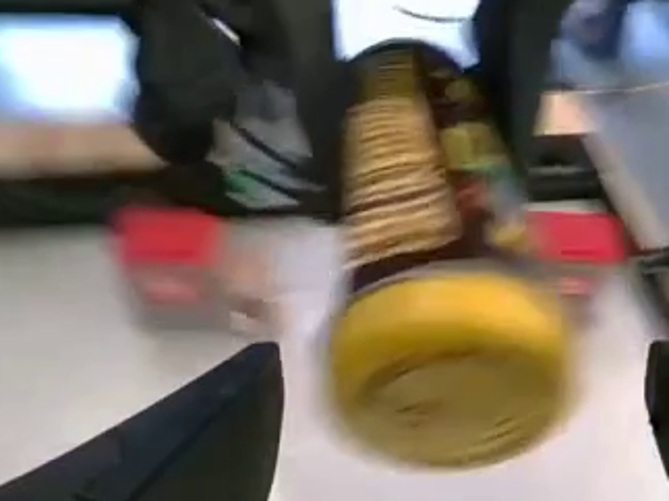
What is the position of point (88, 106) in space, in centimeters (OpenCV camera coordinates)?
(-25.2, -14.9, 72.8)

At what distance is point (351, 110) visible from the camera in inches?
6.46

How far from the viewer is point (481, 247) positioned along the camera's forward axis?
11.3 centimetres

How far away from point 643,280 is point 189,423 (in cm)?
53.4

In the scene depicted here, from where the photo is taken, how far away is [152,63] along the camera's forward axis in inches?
19.51

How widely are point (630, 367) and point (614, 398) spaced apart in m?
0.034

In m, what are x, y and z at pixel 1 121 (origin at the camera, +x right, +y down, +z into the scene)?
(-0.333, -0.130, 0.716)

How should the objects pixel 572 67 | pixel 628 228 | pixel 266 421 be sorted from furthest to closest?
pixel 572 67 > pixel 628 228 > pixel 266 421

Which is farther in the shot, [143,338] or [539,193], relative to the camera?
[539,193]

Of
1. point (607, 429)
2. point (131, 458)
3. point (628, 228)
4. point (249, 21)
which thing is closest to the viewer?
point (131, 458)

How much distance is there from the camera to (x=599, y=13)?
2.400m

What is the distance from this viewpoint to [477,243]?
4.47 inches

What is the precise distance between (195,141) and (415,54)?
1.363 ft

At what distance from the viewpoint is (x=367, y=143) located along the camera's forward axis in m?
0.144

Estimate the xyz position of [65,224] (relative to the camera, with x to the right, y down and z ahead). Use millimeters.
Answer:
(-231, -22, 611)

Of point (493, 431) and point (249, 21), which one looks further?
point (249, 21)

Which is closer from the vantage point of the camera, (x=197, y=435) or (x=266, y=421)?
(x=197, y=435)

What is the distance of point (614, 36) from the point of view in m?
2.440

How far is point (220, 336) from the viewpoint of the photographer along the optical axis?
20.44 inches

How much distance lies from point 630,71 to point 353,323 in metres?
2.690

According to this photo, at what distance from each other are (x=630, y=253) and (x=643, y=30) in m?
2.565

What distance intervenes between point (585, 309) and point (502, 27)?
389 millimetres

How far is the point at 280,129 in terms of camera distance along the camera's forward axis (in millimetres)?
672
